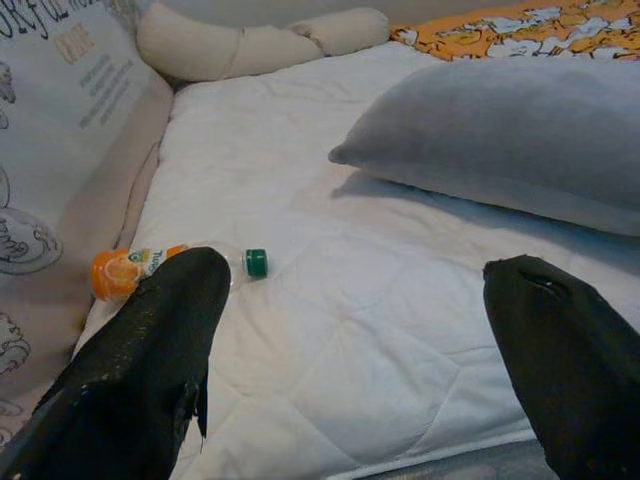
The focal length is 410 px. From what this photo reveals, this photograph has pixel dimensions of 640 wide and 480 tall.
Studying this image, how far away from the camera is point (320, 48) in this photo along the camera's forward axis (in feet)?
3.922

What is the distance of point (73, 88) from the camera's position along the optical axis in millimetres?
604

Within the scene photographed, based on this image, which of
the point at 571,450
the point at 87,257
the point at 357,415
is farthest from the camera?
the point at 87,257

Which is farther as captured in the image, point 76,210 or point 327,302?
point 76,210

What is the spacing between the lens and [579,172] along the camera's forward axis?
1.230 feet

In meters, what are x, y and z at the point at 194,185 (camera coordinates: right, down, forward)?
(-0.205, -0.092, 0.653)

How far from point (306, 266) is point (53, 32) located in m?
0.540

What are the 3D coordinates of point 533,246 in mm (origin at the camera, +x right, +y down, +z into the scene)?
(223, 4, 432)

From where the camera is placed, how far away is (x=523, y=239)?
0.442 m

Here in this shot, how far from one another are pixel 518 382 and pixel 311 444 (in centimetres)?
28.0

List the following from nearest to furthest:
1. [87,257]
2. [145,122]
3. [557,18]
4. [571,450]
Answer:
[571,450] < [87,257] < [145,122] < [557,18]

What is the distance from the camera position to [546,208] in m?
0.416

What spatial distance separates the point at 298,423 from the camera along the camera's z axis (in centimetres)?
33.1

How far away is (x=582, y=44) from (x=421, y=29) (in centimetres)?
49.2

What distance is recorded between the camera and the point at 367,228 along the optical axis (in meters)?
0.496

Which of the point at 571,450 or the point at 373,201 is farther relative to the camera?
the point at 373,201

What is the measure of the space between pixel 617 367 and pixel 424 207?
465 millimetres

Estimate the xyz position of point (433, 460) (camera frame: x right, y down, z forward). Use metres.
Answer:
(0.094, 0.184, 0.346)

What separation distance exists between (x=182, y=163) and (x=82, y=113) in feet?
0.559

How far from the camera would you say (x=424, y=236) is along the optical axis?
47.0 centimetres

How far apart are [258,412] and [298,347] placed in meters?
0.065

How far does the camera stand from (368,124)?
0.502 m
